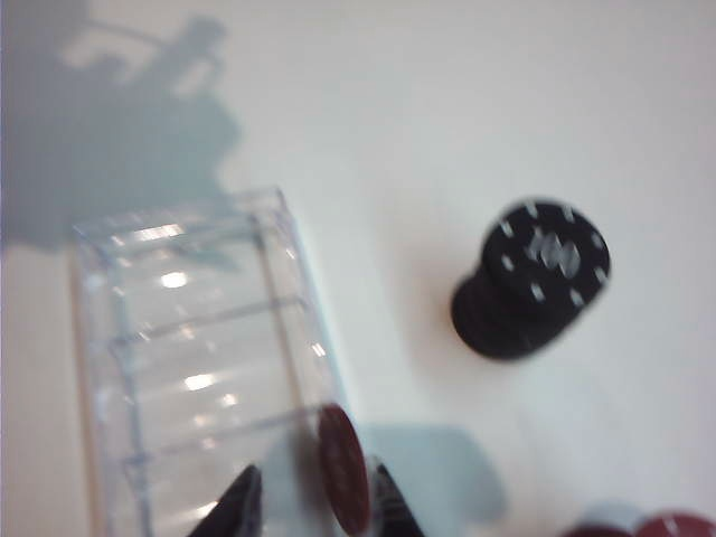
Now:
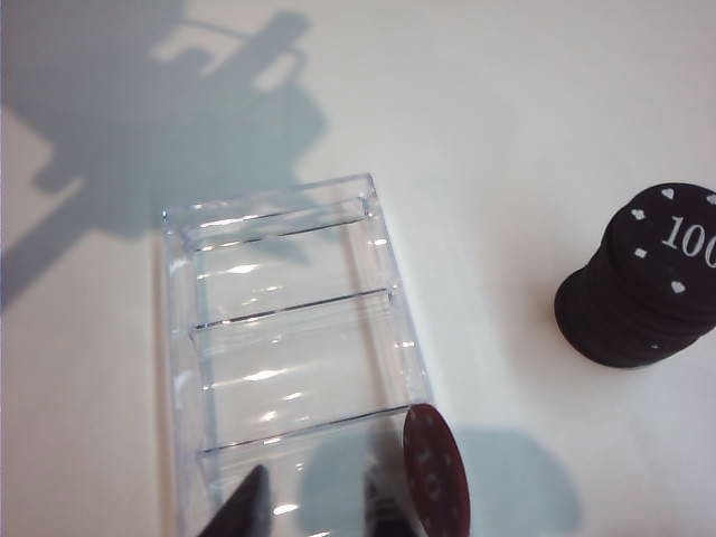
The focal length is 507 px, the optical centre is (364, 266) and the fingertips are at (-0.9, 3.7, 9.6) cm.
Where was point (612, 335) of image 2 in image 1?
[494, 334]
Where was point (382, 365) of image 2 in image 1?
[297, 369]
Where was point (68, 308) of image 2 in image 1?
out of view
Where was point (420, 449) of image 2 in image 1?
[330, 446]
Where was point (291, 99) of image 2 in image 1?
[207, 108]
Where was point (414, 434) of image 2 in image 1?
[325, 433]
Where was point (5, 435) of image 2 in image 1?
out of view
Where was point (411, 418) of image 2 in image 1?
[322, 418]
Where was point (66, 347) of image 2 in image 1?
out of view
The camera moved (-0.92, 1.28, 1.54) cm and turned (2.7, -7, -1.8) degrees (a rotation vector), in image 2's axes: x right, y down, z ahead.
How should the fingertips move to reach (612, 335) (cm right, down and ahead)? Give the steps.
Match in image 1: (494, 334)
Lens distortion: small
With the camera's turn undone = (494, 334) rotated by (-2.7, 7, 1.8) degrees = (561, 367)
Disparity in x = 561 − 612 = -51 px
Pixels from centre = 561 − 364 = 197 px
Depth = (focal length × move right − pixels from centre × move ahead) / disparity = (507 × (-0.92) − 197 × 1.54) / (-51) = (-466.44 − 303.38) / (-51) = -769.82 / (-51) = 15.1 cm
Right of the camera = (x − centre x) × depth / focal length = (612 − 364) × 15.1 / 507 = 7.4 cm
Down from the camera = (y − centre y) × depth / focal length = (335 − 266) × 15.1 / 507 = 2.1 cm
Offset = (right, down, depth) − fingertips = (7.4, 2.1, 15.1) − (-0.9, 3.7, 9.6) = (8.3, -1.6, 5.5) cm
Would the fingertips close on that exact spot? no
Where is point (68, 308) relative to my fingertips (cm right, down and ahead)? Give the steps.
Match in image 1: out of view, so can't triangulate
Depth ≈ 18.9 cm
Right of the camera = (x − centre x) × depth / focal length = (68 − 364) × 18.9 / 507 = -11.0 cm
Down from the camera = (y − centre y) × depth / focal length = (308 − 266) × 18.9 / 507 = 1.6 cm
Offset = (right, down, depth) − fingertips = (-11.0, 1.6, 18.9) − (-0.9, 3.7, 9.6) = (-10.1, -2.1, 9.3) cm
Would the fingertips close on that exact spot? no
